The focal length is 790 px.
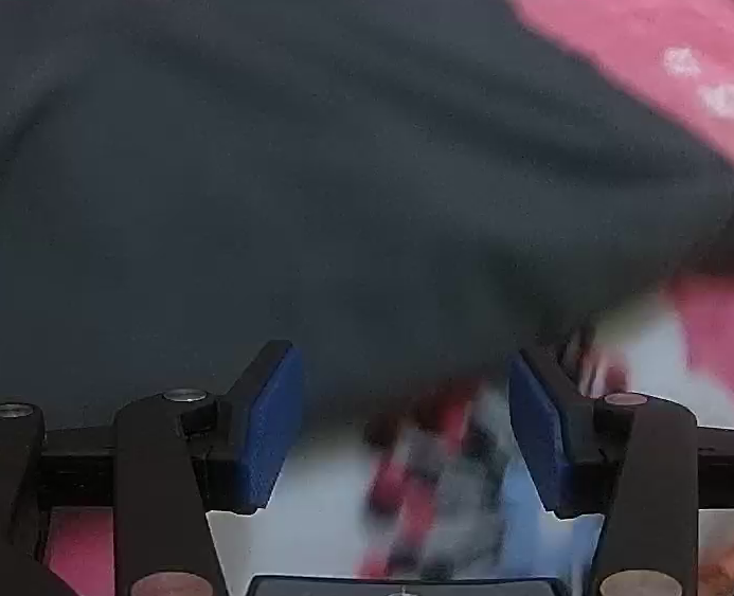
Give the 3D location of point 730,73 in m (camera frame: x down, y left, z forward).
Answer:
(-0.157, -0.264, 0.520)

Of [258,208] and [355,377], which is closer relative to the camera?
[355,377]

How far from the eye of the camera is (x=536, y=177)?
12.27 inches

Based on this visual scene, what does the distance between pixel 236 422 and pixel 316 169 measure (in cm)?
18.5

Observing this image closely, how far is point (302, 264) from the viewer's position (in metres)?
0.247

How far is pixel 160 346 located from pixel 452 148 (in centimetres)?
15.5

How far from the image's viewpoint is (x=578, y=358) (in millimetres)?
265

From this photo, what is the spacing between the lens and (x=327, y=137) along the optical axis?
0.298 metres

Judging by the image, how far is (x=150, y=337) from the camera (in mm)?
213

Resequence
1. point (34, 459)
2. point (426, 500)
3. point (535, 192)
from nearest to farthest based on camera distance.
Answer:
point (34, 459) → point (426, 500) → point (535, 192)

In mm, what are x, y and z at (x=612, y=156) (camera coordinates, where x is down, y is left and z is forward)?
(-59, -104, 323)

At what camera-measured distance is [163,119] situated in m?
0.278

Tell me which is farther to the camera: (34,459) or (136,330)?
(136,330)

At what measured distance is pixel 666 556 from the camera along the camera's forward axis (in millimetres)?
70

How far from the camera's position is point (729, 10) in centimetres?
66.9

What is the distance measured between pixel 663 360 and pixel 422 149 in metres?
0.123

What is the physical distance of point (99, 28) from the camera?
0.969ft

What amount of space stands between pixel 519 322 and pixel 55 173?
0.519 ft

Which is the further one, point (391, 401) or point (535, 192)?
point (535, 192)

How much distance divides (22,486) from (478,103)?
29.4 cm

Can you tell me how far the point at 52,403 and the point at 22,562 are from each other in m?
0.129

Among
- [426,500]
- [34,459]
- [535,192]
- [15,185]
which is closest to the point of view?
[34,459]

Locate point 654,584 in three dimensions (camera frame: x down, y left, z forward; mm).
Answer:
(27, -25, 66)
